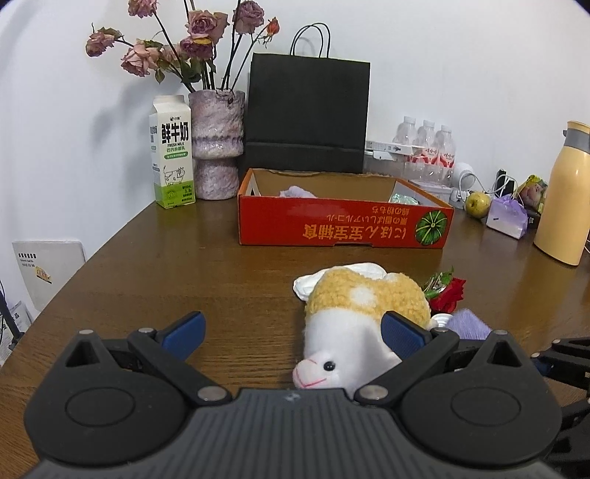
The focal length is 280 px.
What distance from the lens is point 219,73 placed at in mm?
560

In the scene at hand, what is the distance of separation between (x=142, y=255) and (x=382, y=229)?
340 millimetres

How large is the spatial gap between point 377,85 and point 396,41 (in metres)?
0.153

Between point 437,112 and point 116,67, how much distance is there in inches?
35.31

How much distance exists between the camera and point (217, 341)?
0.213 m

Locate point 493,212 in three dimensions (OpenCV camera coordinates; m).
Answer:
(0.474, -0.079, 0.521)

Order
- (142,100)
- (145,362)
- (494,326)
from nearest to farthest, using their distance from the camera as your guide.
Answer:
(145,362) < (494,326) < (142,100)

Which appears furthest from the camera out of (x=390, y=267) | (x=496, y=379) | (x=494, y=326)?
(x=390, y=267)

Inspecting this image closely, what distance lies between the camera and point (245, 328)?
23.1 centimetres

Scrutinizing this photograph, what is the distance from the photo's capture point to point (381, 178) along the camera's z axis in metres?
0.577

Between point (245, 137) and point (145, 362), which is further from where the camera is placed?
point (245, 137)

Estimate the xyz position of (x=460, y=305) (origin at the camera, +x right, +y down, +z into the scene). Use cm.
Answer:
(19.0, 6.8, 26.7)

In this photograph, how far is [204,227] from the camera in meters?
0.438

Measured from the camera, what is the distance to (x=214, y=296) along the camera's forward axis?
271mm

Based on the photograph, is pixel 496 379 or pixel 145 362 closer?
pixel 496 379

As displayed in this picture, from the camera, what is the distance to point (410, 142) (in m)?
0.652

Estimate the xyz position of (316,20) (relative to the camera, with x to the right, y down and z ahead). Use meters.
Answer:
(0.059, -0.565, 0.517)

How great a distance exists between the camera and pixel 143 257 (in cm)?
33.2

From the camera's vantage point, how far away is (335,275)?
0.669 feet

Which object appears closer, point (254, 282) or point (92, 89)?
point (254, 282)

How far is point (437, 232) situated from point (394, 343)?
334 millimetres

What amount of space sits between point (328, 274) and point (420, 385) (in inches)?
5.85

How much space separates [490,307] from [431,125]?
0.553 meters
